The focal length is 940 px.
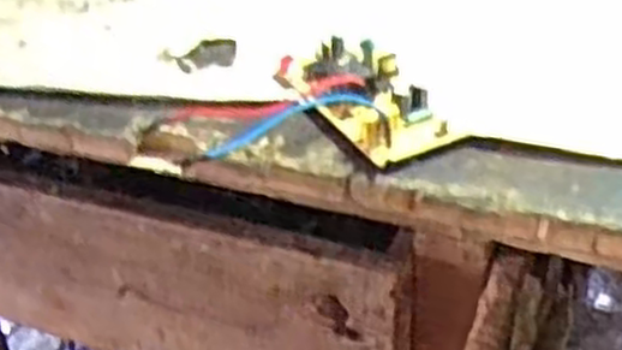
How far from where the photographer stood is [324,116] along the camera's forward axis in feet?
1.519

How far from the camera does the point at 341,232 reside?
0.592 m

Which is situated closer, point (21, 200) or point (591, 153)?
point (591, 153)

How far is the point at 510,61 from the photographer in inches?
19.62

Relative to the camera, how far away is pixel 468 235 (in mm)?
505

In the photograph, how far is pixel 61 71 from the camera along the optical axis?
20.49 inches

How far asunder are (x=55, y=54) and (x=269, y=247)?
0.547ft

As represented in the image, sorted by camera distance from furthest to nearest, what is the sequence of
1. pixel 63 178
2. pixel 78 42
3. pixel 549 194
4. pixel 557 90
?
pixel 63 178, pixel 78 42, pixel 557 90, pixel 549 194

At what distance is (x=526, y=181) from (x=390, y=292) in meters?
0.108

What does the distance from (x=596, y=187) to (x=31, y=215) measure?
334 millimetres

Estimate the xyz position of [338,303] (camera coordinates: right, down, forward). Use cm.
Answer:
(1.5, 7.1, 52.0)

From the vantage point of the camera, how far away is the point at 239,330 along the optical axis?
0.561 m

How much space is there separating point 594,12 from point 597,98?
9.4cm

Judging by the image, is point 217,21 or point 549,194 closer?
point 549,194

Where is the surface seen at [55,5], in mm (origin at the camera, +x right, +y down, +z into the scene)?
(-163, -108, 597)

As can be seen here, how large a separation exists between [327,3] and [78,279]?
23.2 cm

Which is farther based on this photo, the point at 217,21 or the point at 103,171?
the point at 103,171

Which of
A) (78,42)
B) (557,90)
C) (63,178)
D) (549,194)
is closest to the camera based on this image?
(549,194)

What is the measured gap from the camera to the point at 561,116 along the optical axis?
45.7 centimetres

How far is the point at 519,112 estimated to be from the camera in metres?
0.459

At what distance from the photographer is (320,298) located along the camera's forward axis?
20.46 inches

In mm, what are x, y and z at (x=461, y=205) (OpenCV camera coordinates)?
(66, 14, 423)
